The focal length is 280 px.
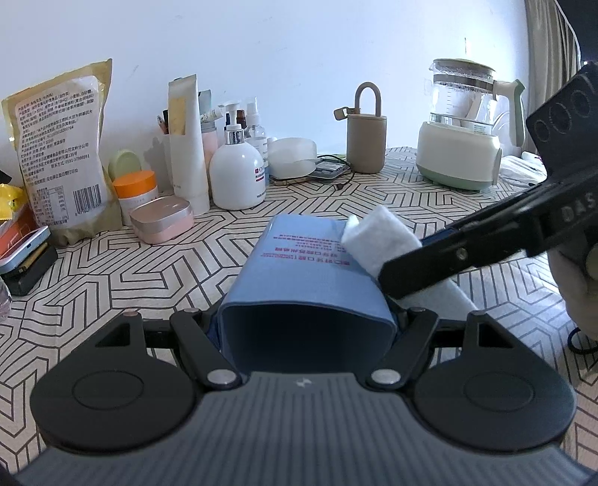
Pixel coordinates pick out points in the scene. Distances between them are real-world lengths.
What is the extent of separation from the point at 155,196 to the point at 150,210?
45 mm

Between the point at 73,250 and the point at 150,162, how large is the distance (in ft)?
0.699

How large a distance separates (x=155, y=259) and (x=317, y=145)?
45.3 centimetres

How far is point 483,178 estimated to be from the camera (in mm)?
407

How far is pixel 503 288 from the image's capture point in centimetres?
21.1

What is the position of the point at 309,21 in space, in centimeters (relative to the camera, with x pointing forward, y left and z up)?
(47.5, -1.4, 45.8)

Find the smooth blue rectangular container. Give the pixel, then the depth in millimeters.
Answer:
(299, 269), 122 millimeters

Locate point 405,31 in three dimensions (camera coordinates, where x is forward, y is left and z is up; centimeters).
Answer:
(61.6, -30.1, 59.4)

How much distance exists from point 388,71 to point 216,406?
799mm

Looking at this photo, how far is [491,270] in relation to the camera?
0.781 ft

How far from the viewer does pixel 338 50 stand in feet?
1.770

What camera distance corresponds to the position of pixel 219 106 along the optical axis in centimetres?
32.6

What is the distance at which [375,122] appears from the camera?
0.466 metres

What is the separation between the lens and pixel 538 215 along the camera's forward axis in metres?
0.081

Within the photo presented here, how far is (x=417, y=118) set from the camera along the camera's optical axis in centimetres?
76.6

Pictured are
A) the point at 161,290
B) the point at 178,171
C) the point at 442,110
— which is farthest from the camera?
the point at 442,110

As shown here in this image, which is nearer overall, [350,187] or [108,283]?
[108,283]

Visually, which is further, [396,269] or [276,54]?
[276,54]
